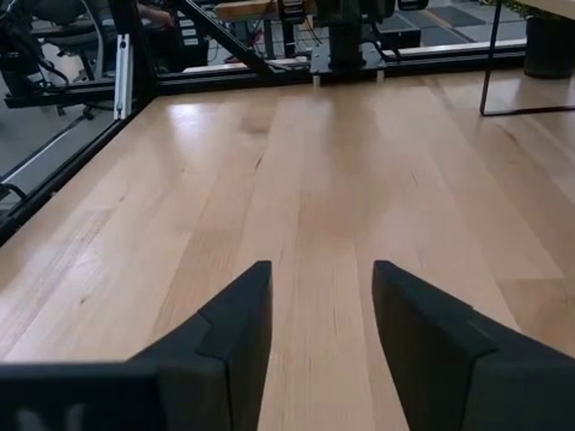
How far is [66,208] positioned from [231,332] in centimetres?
41.9

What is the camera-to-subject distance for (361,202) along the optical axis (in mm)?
371

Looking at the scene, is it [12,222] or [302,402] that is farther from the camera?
[12,222]

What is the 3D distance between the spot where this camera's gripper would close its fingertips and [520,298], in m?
0.21

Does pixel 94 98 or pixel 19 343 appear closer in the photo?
pixel 19 343

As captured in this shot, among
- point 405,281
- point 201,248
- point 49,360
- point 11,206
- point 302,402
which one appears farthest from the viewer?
point 11,206

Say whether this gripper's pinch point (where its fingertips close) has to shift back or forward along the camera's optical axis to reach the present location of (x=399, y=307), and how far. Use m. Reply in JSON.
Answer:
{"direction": "back", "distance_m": 0.020}

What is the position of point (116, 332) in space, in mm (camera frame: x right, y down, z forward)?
(-118, 81, 269)

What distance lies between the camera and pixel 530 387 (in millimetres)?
49

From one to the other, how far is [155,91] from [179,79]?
1.90 inches

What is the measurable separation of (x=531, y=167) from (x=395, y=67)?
0.33 meters

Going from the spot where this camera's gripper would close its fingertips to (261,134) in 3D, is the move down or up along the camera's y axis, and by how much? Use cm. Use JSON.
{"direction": "up", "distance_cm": 12.9}

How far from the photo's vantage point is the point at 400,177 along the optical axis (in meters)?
0.40

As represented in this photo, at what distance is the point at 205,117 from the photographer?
61.0 centimetres

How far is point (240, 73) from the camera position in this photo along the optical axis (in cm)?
70.1

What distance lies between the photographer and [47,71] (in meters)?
0.73

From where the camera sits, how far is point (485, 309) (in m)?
0.25

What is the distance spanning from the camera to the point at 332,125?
53.4cm

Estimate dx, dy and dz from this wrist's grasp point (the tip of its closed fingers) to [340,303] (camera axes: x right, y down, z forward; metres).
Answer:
(0.025, 0.042, 0.161)

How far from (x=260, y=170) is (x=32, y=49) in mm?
553

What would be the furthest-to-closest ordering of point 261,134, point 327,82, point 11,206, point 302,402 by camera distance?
point 327,82, point 261,134, point 11,206, point 302,402

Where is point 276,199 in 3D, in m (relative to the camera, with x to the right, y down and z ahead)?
(-0.011, -0.016, 0.390)

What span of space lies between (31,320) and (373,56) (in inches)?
24.62

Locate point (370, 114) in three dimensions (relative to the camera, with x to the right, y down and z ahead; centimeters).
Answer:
(11.9, -14.5, 55.6)

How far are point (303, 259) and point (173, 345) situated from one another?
254 mm

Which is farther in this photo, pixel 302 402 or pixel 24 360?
pixel 24 360

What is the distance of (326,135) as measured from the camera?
505mm
